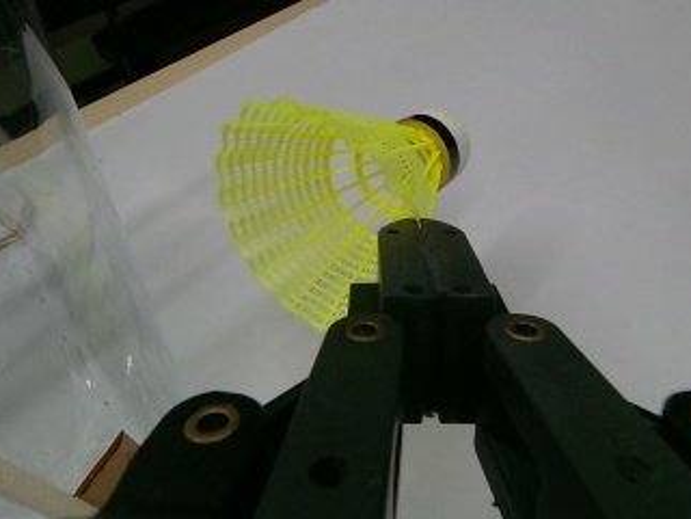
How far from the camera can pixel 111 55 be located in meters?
1.14

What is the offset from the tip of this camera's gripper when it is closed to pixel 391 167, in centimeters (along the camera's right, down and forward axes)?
(-0.6, -2.9, 2.8)

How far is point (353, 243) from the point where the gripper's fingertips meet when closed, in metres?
0.05

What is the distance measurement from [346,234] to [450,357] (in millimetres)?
85

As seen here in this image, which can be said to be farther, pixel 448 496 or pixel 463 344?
pixel 448 496

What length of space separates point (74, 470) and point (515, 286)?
173 millimetres

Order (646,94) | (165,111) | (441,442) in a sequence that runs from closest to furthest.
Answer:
(441,442), (646,94), (165,111)

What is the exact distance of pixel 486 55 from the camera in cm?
32.0

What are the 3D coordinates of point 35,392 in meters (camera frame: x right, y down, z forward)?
(-0.122, 0.053, 0.195)

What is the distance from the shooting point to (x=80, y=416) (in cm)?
18.4

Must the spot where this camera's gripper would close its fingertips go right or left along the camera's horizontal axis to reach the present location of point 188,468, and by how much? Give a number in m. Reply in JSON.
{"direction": "left", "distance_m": 0.037}

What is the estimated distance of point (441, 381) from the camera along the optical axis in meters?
0.08

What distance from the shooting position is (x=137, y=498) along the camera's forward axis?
0.05 m

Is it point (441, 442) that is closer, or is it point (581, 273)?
point (441, 442)

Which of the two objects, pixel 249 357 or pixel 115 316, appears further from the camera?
pixel 115 316

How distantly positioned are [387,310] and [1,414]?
18.4 cm

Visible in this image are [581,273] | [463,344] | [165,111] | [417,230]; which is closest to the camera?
[463,344]

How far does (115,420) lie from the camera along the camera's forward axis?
7.07 inches

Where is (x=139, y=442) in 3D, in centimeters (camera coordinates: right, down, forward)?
(-7.2, 6.5, 17.2)

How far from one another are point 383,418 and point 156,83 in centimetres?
44.9

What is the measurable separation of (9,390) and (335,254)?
0.15 meters

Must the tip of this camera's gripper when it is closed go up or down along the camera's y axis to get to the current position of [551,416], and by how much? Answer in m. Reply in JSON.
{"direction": "down", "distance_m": 0.017}

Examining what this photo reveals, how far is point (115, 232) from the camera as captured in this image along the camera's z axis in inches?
10.15

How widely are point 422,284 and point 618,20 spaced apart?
0.35 metres

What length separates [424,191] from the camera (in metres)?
0.14

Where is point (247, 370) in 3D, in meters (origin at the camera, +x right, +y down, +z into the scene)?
(-0.037, 0.043, 0.183)

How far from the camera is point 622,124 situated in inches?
9.48
